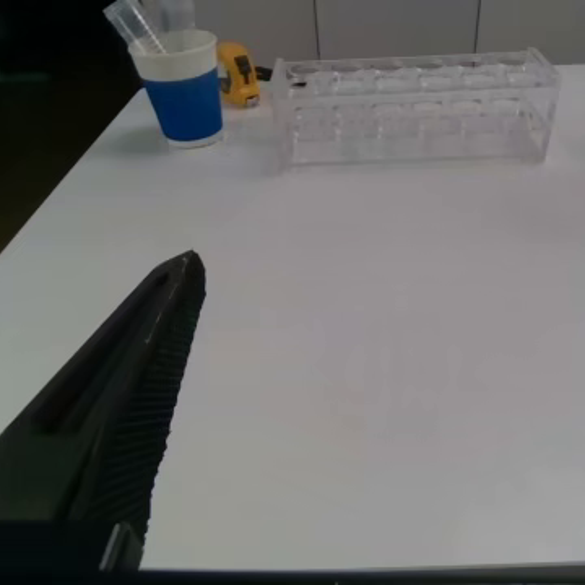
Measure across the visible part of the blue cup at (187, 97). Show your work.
Real size ~ 9.9 cm
Edges: (171, 39), (200, 145)
Size in pixels = sqrt((200 - 171)**2 + (145 - 39)**2) = 110 px
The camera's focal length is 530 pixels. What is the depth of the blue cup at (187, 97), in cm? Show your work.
Distance = focal length * real size / size in pixels = 530 * 9.9 / 110 = 47.7 cm
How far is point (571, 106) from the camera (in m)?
0.548
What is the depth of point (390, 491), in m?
0.238
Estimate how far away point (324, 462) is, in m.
0.250
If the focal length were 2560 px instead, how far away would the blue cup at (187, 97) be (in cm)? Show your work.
Distance = focal length * real size / size in pixels = 2560 * 9.9 / 110 = 230.4 cm
